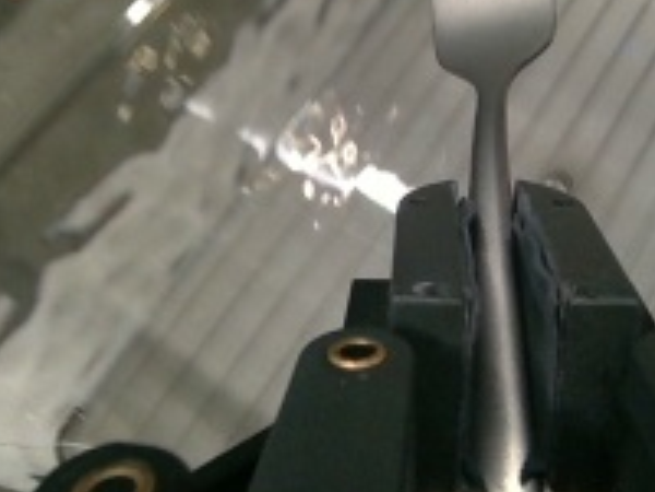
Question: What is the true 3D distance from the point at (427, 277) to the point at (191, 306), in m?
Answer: Approximately 0.12 m

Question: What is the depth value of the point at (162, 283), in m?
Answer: Approximately 0.20 m

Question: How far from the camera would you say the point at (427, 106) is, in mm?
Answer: Approximately 200 mm

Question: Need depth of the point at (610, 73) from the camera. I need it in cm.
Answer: Approximately 19 cm

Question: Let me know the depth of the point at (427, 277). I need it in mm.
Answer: Approximately 81 mm

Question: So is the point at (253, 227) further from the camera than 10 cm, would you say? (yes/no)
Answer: Yes

